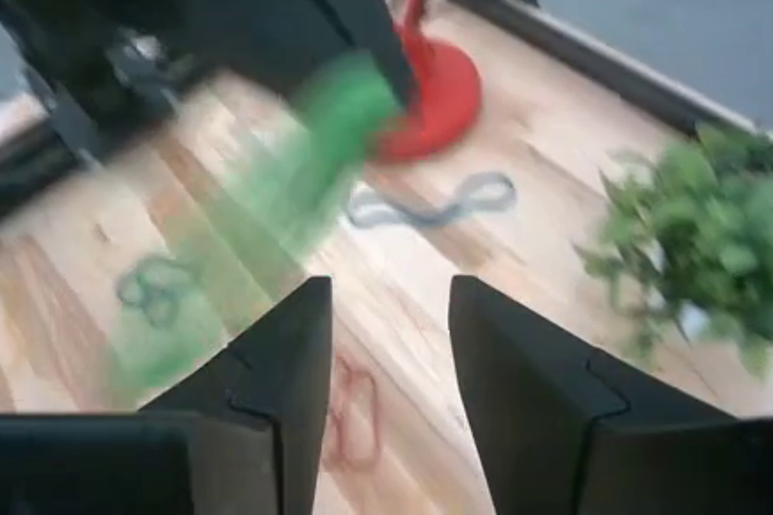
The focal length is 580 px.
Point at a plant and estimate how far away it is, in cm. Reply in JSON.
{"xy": [749, 247], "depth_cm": 28.3}
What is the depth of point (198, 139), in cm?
61.2
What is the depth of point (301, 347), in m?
0.074
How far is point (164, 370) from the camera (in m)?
0.473
